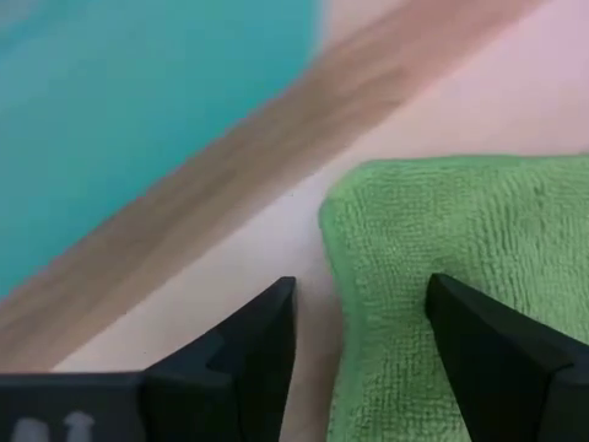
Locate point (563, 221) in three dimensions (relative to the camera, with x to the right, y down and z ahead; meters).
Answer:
(0.076, 0.000, 0.105)

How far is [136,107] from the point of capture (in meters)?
0.118

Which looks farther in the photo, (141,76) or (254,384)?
(141,76)

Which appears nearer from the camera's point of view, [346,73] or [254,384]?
[254,384]

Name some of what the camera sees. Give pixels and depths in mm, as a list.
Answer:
- teal basket wall (91, 135): 117 mm

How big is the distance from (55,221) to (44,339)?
0.103 feet

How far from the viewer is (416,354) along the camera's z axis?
10.3 centimetres

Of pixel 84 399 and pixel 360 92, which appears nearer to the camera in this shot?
pixel 84 399

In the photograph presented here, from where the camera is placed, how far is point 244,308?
0.085 m

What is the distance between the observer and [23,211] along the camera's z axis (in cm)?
11.5

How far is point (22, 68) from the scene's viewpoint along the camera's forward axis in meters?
0.121

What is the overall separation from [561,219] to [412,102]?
0.175 feet

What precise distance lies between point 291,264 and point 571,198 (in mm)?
80

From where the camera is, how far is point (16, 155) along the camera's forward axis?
0.386 ft

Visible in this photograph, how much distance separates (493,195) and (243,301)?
0.074m

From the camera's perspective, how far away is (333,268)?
0.352 ft

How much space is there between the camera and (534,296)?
10.4cm

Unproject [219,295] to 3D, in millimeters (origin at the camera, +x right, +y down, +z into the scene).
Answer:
(-20, 20, 108)
